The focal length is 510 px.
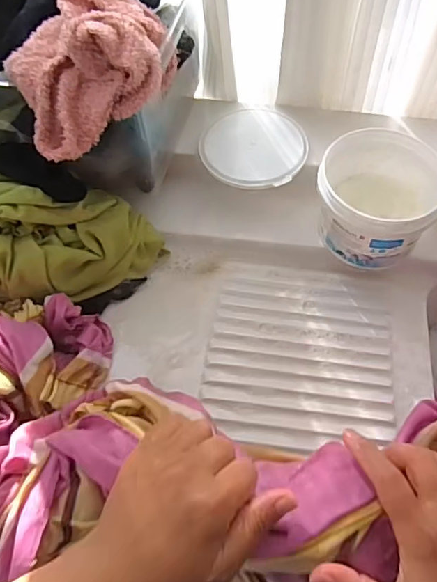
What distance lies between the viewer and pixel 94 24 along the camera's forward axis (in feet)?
1.29

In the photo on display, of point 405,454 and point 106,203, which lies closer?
point 405,454

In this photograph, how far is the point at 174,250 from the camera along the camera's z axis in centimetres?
59.2

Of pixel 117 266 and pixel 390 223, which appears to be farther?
pixel 117 266

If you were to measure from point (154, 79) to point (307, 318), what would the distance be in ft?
0.93

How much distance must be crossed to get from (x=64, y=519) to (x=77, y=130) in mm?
299

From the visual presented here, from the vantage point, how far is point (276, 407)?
0.50 meters

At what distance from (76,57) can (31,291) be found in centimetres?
23.0

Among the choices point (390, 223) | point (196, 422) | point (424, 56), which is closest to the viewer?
point (196, 422)

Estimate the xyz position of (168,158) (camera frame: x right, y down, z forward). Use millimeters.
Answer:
(-56, -153, 573)

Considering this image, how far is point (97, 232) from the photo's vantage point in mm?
516

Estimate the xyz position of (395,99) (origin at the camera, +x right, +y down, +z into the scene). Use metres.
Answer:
(0.223, -0.241, 0.599)

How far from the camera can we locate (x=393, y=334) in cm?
53.4

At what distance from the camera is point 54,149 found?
0.43 m

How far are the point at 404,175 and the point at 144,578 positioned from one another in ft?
1.46

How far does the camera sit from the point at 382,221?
47.6 cm

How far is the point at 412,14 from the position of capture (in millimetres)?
485

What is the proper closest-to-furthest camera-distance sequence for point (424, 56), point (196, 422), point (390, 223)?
point (196, 422) < point (390, 223) < point (424, 56)

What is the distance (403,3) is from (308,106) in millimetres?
185

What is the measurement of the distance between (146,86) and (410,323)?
36.1 cm

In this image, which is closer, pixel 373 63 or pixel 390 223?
pixel 390 223

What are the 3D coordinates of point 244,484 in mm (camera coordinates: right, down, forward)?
(17, 118, 330)

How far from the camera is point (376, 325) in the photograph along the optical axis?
53.8 cm
